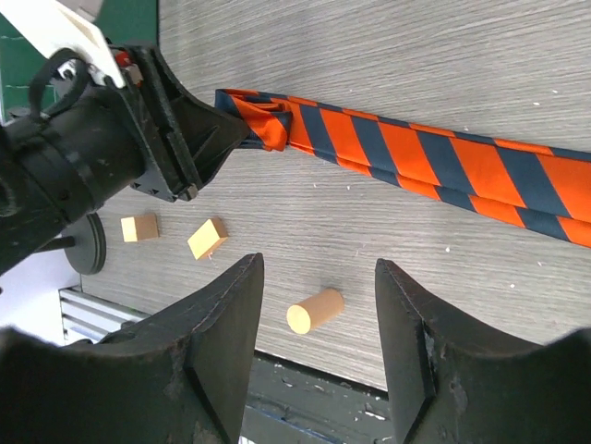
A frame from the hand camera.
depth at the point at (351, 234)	337 millimetres
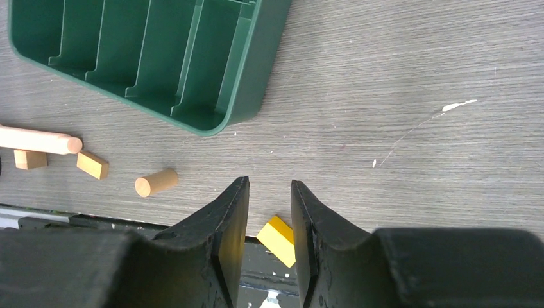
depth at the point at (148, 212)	402 millimetres
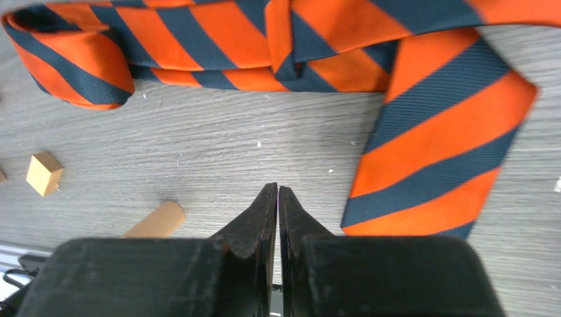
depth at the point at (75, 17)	190 millimetres
